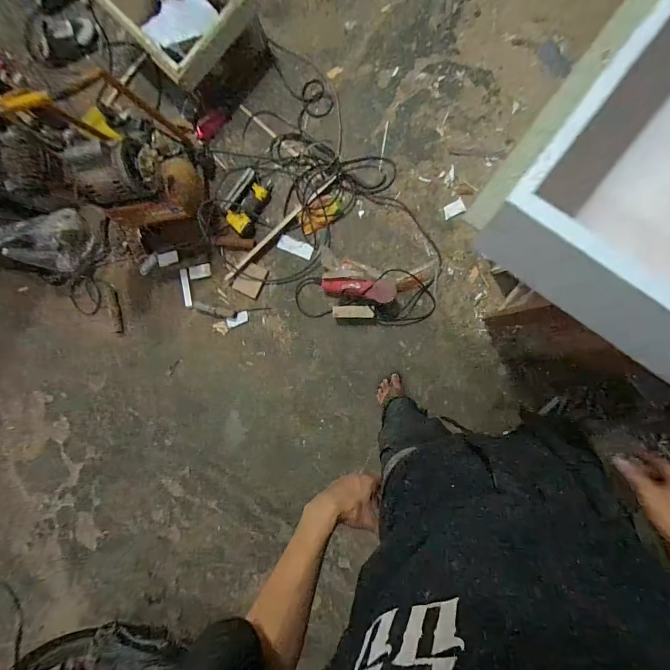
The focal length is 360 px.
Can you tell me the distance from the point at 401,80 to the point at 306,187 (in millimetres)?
518

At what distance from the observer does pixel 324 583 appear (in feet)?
2.035

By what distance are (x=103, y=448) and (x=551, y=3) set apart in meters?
2.652

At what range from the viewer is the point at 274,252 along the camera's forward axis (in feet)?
4.774

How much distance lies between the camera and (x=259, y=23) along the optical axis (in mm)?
1312

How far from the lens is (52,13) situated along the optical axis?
1451mm

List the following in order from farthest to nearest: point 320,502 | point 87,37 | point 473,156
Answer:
point 87,37, point 473,156, point 320,502

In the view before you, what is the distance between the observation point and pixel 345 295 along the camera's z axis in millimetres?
1386

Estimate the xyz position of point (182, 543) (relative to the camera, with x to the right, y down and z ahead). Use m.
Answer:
(-0.655, 0.896, 1.528)

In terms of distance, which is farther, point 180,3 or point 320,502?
point 180,3

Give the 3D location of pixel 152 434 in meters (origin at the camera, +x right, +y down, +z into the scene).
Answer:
(-0.804, 0.436, 1.563)

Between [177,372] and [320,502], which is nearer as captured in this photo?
[320,502]

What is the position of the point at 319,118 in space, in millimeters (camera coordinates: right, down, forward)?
(-60, -842, 1381)

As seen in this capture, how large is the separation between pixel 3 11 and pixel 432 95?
1.946 metres

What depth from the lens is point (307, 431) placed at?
148.1 centimetres

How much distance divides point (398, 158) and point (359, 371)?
83.1cm

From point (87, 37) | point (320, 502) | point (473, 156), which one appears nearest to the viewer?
point (320, 502)

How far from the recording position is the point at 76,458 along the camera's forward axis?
1.709 metres

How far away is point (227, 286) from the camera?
1.486 metres

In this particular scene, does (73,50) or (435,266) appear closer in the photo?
(435,266)

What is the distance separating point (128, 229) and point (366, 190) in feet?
3.335

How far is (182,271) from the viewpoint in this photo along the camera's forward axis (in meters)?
1.516

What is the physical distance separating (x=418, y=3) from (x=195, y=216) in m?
1.133
